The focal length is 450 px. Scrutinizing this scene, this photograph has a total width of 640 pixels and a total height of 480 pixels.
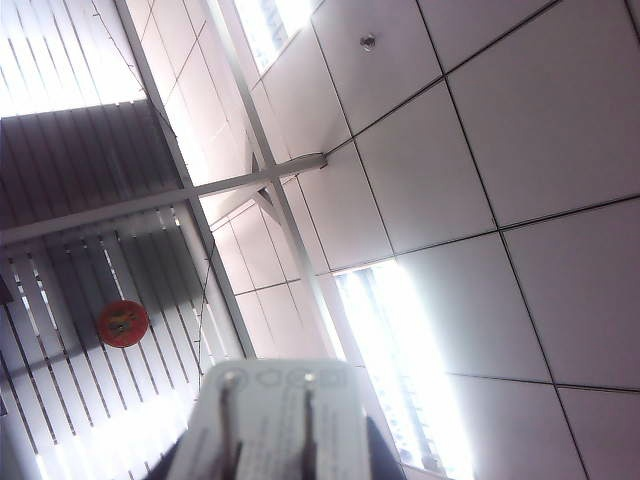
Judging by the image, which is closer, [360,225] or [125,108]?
[125,108]

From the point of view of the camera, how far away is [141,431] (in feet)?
5.672

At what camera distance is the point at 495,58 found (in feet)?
4.769

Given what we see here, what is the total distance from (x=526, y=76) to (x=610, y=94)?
0.252m

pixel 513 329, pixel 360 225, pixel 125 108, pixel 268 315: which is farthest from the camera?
pixel 268 315

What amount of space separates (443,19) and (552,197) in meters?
0.708

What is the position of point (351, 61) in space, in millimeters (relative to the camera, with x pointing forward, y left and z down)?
(2002, -101, -792)

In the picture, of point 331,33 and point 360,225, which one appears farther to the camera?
point 360,225

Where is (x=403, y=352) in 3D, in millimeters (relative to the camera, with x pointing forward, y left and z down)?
(2346, -388, 574)

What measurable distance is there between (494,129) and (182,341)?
146.4 centimetres

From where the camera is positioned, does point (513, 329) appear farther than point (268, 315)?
No

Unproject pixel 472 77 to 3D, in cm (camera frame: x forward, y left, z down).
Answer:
(154.2, -48.7, -55.5)

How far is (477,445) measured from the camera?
209.7 centimetres

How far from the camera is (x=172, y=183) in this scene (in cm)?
201.6

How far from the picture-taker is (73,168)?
5.942 feet

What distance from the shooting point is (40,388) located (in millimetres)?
1592

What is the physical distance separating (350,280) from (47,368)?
1476 millimetres

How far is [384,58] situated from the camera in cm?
183.8

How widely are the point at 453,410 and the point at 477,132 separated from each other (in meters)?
1.317

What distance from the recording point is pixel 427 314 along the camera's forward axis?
2.106m

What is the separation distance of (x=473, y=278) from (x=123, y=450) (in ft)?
4.845

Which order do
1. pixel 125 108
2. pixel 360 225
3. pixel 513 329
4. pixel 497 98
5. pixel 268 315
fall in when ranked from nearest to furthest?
pixel 497 98, pixel 513 329, pixel 125 108, pixel 360 225, pixel 268 315

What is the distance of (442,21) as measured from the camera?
1.568 m
